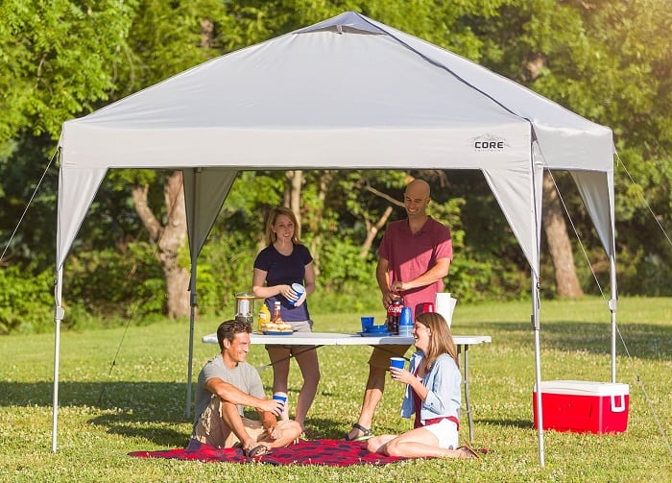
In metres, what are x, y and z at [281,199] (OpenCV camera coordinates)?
(-1.24, -0.97, 51.87)

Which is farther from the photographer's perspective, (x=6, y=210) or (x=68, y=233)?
(x=6, y=210)

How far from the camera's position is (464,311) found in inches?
1973

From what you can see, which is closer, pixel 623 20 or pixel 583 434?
pixel 583 434

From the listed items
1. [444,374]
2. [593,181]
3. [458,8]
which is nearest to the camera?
[444,374]

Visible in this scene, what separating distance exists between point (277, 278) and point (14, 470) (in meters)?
3.30

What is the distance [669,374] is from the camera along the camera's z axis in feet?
83.4

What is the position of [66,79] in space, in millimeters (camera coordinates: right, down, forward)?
(-4569, -2753, 38453)

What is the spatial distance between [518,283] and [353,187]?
562cm

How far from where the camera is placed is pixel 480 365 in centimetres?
2823

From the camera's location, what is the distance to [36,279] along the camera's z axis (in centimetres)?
4811

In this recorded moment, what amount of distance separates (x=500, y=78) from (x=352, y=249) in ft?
110

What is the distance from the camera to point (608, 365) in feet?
90.5

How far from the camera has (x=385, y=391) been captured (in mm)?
23250

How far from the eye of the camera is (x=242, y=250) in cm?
5020

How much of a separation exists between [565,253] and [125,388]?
3306 centimetres

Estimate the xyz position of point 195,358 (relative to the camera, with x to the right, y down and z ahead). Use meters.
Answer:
(-1.94, 1.61, 31.24)

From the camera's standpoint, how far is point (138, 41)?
43.1 metres

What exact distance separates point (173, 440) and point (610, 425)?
3.39 m

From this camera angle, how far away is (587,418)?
57.6ft

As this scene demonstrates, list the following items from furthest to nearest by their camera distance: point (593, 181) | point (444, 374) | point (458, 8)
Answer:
point (458, 8), point (593, 181), point (444, 374)

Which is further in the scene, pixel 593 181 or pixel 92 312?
pixel 92 312

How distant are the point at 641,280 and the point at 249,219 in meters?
11.9
